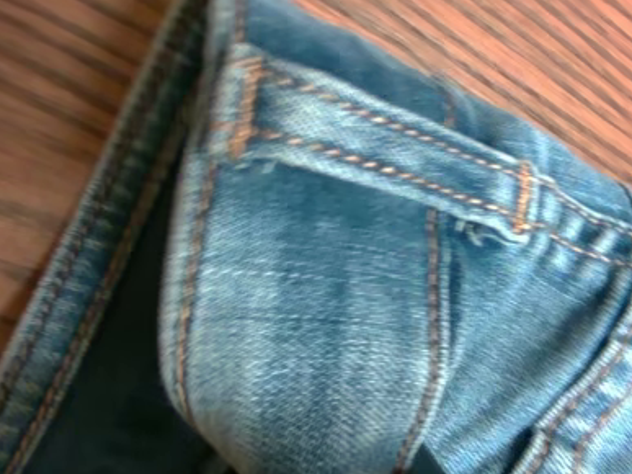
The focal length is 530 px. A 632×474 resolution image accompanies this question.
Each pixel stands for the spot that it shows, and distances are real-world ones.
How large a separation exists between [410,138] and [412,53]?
0.02 meters

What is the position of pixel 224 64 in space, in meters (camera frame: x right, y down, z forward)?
(-0.014, -0.027, 0.086)

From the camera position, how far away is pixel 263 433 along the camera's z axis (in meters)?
0.08

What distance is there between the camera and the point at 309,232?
0.09 m

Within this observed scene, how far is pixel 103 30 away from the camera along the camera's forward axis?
0.09 metres

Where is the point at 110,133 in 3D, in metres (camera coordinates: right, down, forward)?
(-0.035, -0.018, 0.092)

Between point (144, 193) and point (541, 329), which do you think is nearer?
point (144, 193)

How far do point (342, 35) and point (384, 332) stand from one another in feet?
0.18

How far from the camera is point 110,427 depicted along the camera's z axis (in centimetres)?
9.6

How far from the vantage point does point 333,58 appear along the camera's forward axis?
0.310 ft

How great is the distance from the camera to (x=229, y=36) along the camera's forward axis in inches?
3.41

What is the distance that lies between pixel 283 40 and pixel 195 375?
0.184 feet

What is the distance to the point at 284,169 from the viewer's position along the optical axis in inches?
3.47

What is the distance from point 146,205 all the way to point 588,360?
0.10 metres

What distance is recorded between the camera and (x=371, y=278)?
88 mm

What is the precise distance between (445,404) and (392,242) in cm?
4.1

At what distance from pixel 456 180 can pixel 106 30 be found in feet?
0.22

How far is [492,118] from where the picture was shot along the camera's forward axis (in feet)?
0.37

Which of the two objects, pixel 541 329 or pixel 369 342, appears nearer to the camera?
pixel 369 342

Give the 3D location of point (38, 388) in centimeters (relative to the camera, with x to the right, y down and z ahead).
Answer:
(-4.8, 2.6, 9.2)
